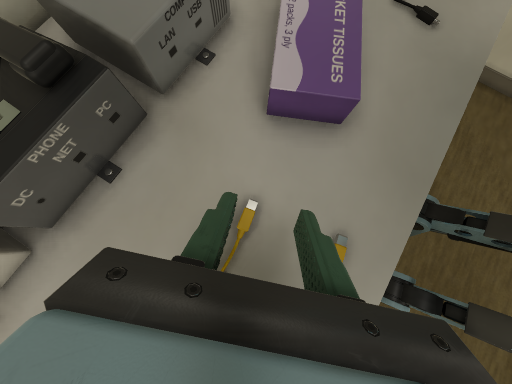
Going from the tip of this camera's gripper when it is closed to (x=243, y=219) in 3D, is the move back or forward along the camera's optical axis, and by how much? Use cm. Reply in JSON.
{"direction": "forward", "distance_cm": 9.8}

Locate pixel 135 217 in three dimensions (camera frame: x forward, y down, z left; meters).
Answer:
(0.259, 0.033, 0.154)

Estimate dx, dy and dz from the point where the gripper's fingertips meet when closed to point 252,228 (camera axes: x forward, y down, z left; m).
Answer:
(0.109, 0.031, 0.012)

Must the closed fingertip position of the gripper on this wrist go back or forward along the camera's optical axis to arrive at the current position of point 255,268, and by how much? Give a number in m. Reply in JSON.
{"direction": "forward", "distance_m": 0.099}

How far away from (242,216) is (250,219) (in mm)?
11

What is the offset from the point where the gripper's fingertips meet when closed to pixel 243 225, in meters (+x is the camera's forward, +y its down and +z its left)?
(0.097, 0.026, 0.023)

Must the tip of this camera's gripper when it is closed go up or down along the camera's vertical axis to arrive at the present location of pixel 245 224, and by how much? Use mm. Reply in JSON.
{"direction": "down", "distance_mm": 24}

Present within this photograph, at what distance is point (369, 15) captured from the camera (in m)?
0.34

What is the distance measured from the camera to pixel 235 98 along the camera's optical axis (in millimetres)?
300

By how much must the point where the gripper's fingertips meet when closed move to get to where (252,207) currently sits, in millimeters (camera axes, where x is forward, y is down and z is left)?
(104, 4, 12)

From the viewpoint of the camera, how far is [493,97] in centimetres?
120.5

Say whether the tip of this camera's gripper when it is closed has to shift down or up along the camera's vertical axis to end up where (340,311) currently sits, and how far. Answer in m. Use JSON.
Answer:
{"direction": "down", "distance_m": 0.019}

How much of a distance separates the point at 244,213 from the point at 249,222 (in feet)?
0.04

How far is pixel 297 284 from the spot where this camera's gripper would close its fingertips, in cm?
14.4

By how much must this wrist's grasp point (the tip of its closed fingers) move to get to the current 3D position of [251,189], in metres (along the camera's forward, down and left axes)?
(0.120, -0.019, 0.014)

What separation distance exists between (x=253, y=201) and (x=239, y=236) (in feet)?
0.15

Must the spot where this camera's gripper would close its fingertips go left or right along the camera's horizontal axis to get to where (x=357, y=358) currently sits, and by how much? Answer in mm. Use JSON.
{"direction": "right", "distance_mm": 17}

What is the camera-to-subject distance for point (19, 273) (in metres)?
0.24

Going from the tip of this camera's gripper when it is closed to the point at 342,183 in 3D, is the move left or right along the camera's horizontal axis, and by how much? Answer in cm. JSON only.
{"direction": "right", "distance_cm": 11.1}

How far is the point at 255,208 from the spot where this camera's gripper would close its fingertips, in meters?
0.10
